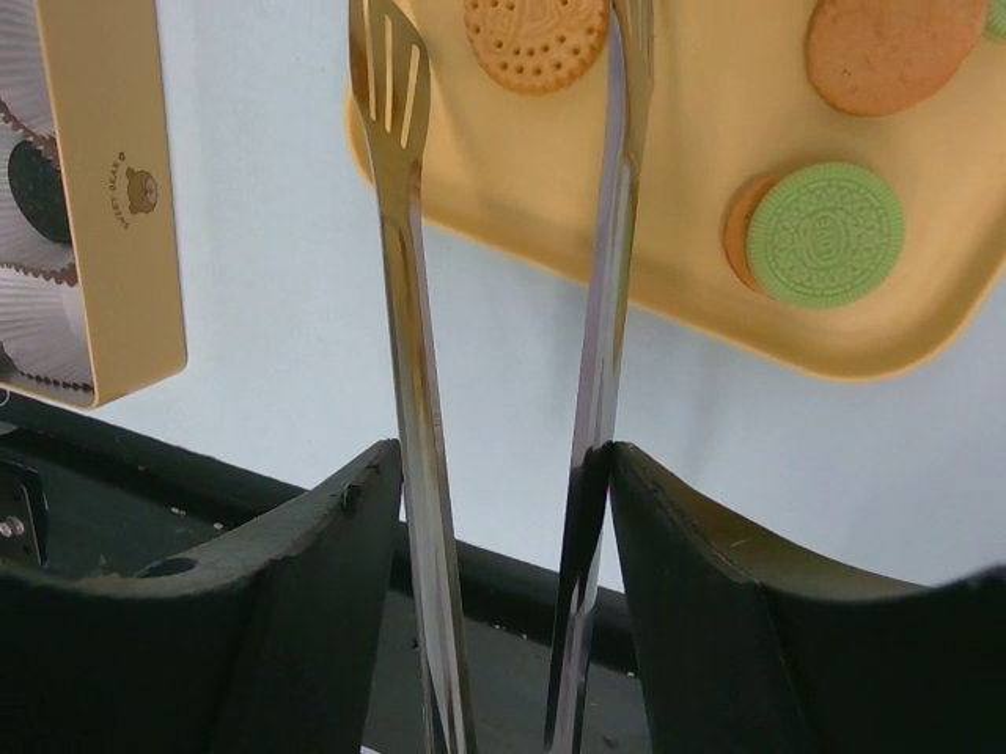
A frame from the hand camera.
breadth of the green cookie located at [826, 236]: 4.5 cm
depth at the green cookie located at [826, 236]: 18.5 cm
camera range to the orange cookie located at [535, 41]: 20.1 cm
